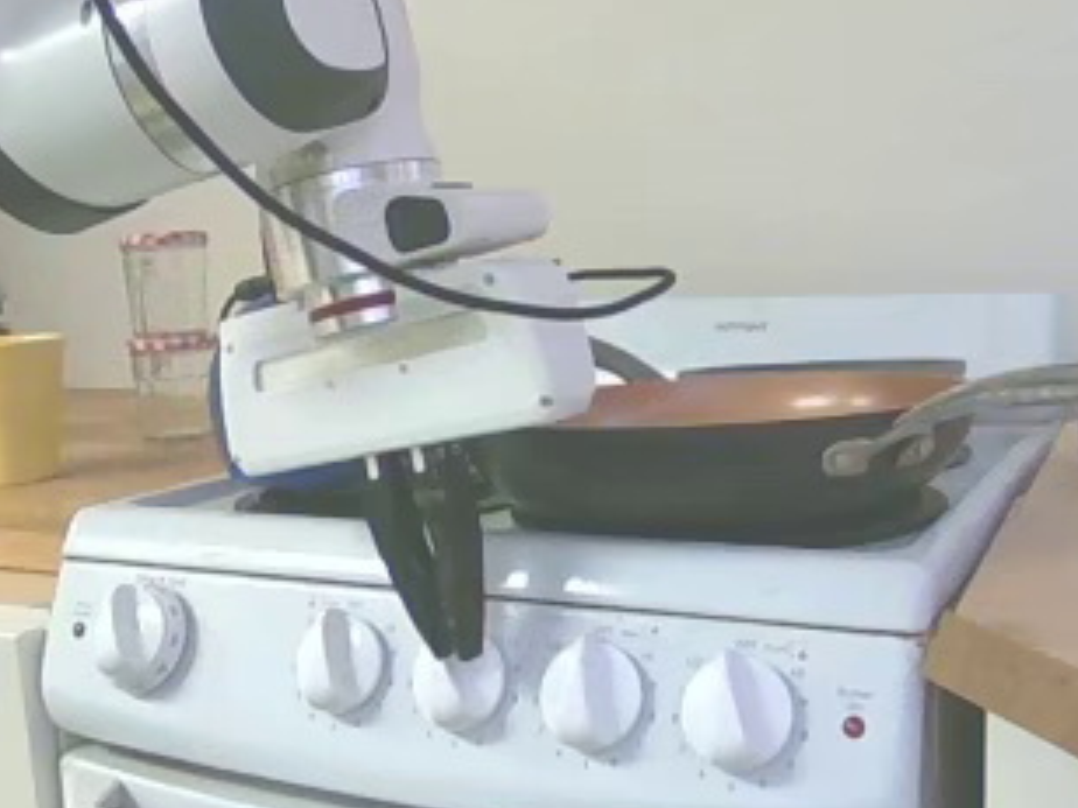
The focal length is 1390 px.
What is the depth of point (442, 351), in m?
0.602
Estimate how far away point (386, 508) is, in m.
0.642
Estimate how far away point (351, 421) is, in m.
0.637
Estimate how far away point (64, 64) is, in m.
0.532
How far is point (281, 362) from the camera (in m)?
0.661
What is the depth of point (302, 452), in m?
0.658
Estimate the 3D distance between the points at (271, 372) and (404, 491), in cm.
9.0
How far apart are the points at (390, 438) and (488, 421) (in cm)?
5.6
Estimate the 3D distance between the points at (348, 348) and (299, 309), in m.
0.033
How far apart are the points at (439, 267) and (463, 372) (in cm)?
4.7
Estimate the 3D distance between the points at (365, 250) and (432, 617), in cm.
17.3
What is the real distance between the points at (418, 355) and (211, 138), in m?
0.134
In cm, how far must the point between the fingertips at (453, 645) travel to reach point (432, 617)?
1.8
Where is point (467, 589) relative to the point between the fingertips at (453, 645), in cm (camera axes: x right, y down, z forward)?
0.7, -2.7, -0.6
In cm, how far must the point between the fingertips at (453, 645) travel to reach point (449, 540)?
5.4
